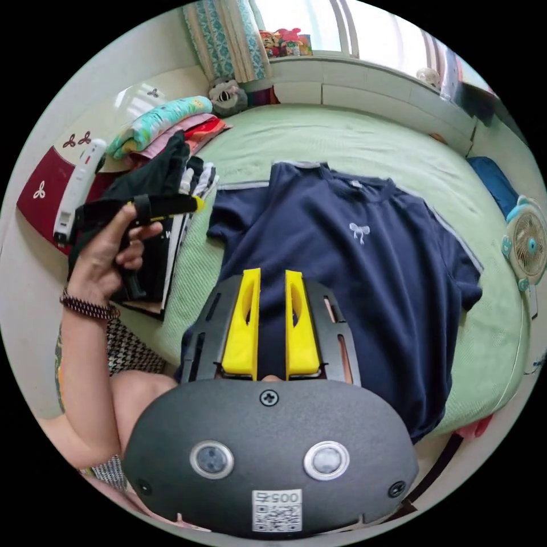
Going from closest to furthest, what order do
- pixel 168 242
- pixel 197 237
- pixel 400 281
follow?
pixel 400 281 < pixel 168 242 < pixel 197 237

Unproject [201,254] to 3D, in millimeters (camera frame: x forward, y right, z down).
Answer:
(329, -165, -51)

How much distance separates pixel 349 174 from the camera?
1.183 ft

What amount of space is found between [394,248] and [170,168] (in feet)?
1.630

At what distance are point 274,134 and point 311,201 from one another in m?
0.519

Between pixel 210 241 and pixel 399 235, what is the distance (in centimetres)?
41.2

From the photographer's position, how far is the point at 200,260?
1.069 feet

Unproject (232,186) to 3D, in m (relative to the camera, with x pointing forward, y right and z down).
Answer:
(0.364, -0.113, -0.236)

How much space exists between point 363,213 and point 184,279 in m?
0.425

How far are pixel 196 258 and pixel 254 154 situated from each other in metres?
0.439

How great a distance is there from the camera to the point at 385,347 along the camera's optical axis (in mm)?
206

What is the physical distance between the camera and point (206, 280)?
1.017ft

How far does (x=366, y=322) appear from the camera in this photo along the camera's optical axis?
0.228 metres

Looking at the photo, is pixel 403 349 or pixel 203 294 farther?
pixel 203 294

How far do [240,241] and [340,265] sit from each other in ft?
0.649

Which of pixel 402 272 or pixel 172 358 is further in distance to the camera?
pixel 172 358

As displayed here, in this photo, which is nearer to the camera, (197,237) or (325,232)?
(325,232)

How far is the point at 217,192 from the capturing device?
1.185ft

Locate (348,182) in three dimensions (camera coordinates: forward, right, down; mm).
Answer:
(343, 188, -245)

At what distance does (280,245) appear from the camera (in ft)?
0.988

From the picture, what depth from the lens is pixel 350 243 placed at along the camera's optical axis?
28.1cm

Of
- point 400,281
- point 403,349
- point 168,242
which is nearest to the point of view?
point 403,349

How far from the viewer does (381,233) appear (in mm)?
277
